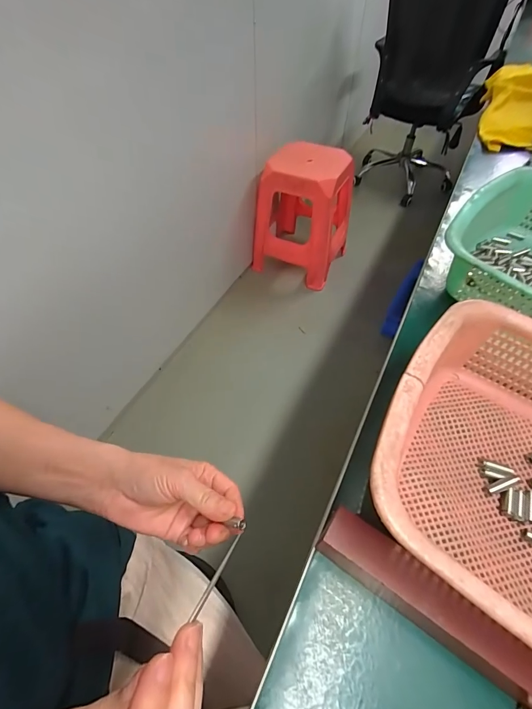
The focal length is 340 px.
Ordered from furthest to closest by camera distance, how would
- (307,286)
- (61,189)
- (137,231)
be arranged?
1. (307,286)
2. (137,231)
3. (61,189)

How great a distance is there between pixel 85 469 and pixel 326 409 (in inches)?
35.11

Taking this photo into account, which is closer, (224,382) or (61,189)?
(61,189)

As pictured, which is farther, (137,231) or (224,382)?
(224,382)

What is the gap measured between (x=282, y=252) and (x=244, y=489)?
0.993 m

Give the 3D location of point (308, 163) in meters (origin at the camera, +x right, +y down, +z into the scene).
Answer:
(0.163, -0.740, 1.303)

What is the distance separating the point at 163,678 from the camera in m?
0.145

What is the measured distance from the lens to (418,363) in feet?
0.773

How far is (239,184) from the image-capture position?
132.5cm

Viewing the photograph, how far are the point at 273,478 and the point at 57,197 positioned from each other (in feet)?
3.081

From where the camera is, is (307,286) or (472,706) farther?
(307,286)

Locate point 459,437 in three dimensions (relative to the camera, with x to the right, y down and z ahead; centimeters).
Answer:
(17.0, 7.3, 29.6)

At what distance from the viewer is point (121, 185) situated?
0.559m

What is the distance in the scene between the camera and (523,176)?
40.0 centimetres

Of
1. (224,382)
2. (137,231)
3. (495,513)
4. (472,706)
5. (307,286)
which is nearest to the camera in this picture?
(472,706)

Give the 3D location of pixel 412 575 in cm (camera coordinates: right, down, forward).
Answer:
(9.0, 13.5, 20.7)

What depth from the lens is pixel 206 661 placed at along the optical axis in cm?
34.8

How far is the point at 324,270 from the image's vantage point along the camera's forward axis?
4.957ft

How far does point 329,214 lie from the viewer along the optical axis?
4.304ft

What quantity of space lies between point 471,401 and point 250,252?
4.465 ft

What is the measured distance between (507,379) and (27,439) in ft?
1.373

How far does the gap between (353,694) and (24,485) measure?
276mm

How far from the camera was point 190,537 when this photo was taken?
0.240 m
